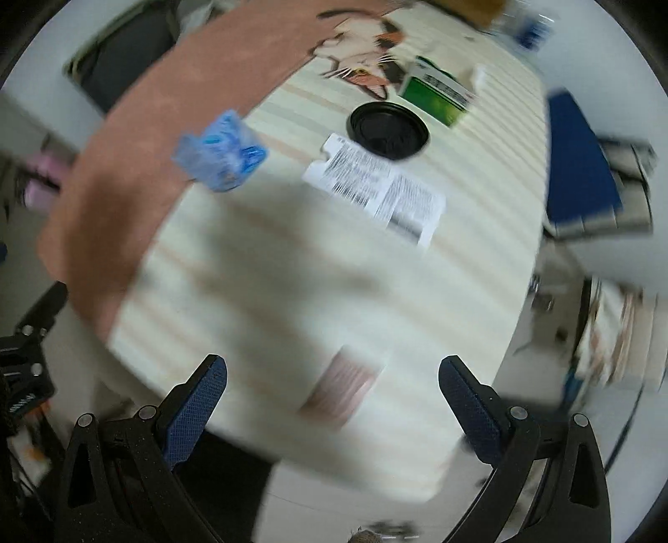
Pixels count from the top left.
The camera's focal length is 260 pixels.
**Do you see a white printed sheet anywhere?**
Yes.

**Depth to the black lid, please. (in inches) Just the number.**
10.2

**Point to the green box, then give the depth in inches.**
434,92, 9.2 inches

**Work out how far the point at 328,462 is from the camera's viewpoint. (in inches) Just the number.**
9.3

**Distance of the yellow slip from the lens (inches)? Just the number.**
Not in frame.

